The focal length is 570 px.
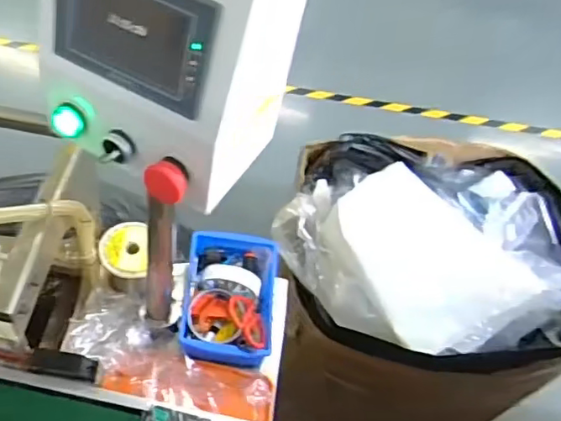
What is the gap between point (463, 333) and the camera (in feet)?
3.75

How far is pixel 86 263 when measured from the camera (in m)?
0.78

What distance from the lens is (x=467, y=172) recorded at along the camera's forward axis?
138.9 centimetres

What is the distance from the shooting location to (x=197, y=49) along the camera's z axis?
399mm

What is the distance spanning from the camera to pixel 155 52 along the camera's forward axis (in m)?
0.42

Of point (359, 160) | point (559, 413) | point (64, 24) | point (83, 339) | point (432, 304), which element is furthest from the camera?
point (359, 160)

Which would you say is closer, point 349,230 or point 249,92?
point 249,92

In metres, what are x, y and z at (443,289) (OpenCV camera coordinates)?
(0.300, 0.157, 1.178)

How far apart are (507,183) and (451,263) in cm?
25.6

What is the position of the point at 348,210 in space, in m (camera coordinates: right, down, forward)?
(0.129, 0.004, 1.251)

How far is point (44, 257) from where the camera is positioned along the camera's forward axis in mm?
605

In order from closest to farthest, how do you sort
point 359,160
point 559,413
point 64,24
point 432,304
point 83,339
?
point 64,24 < point 83,339 < point 559,413 < point 432,304 < point 359,160

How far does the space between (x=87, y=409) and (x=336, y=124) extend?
6.091 feet

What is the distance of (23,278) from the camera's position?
21.79 inches

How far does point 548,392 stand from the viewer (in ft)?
3.59

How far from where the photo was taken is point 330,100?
2331 mm

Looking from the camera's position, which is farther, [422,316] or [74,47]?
[422,316]

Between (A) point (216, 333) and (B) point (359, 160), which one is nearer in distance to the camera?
(A) point (216, 333)

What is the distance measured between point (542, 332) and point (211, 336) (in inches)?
25.43

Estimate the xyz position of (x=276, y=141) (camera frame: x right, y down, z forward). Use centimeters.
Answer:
(-3.6, -27.6, 240.9)

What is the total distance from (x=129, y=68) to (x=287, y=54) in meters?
0.13

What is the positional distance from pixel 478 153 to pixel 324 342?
0.57 m

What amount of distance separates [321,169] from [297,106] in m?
1.10
